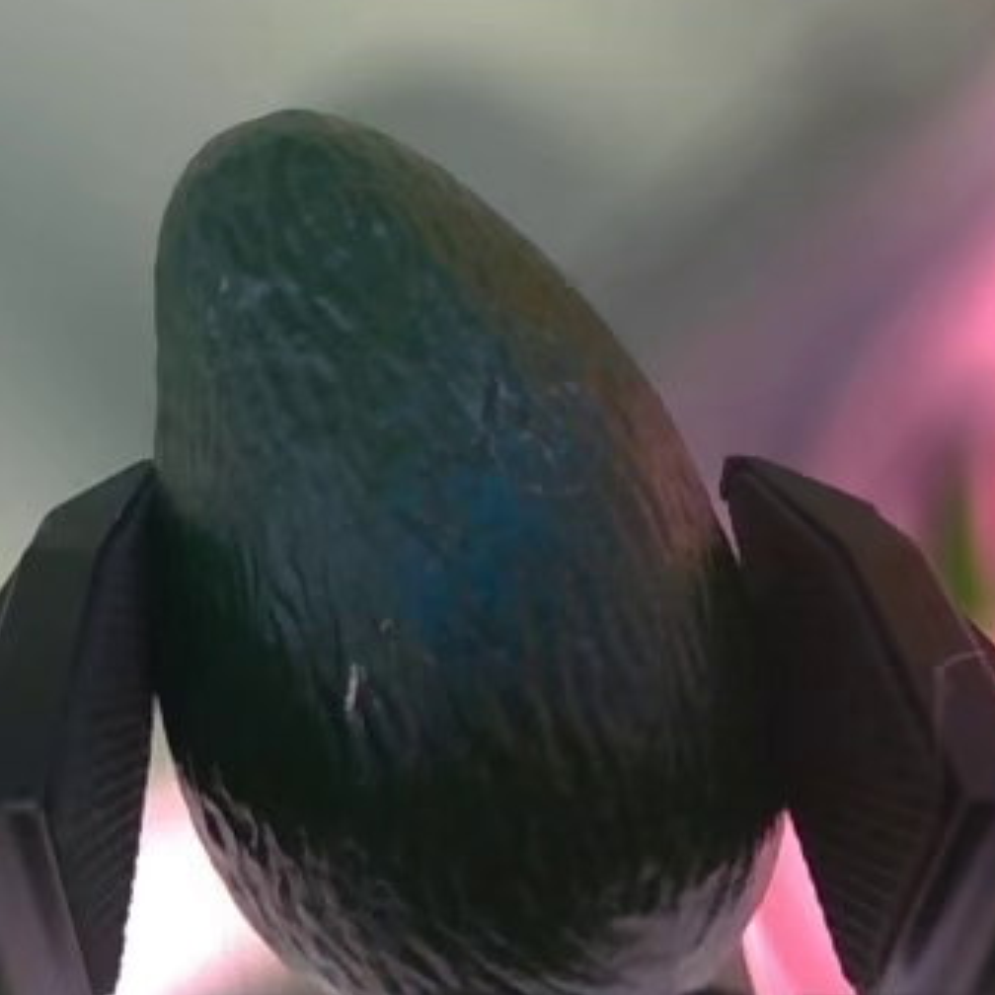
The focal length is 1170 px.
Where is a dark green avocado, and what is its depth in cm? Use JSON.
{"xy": [466, 682], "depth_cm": 8.7}
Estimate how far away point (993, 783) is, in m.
0.077
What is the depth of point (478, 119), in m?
0.160
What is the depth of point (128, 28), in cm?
14.9
